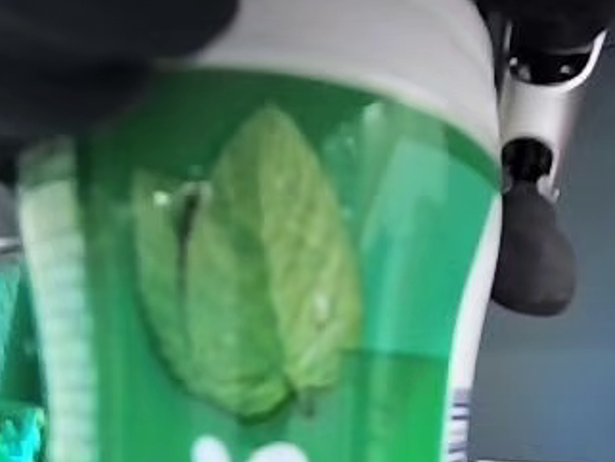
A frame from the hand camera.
So how far away from us is the point at <433, 167> in this picture? No need to be exact.
It's 6 cm away.
depth from camera for the point at <159, 395>
No need to be exact.
It's about 5 cm away.
What's the distance from my viewpoint to the point at <23, 292>? No need to be exact.
24 cm from the camera.
Quick one: depth of the point at <138, 108>? No need to be exact.
Depth: 6 cm.
Given 2.2 cm, is the point at <232, 294> nearer the camera than that? Yes or no?
no
Looking at this photo, what's the depth of the point at <458, 265>? No need to be exact.
Somewhere near 6 cm.
What's the distance to the point at <558, 254> from the camera position? No need to be exact.
The depth is 10 cm.
What's the spatial distance between the point at <232, 294> and the point at <23, 292>? No need to be exact.
About 21 cm apart.
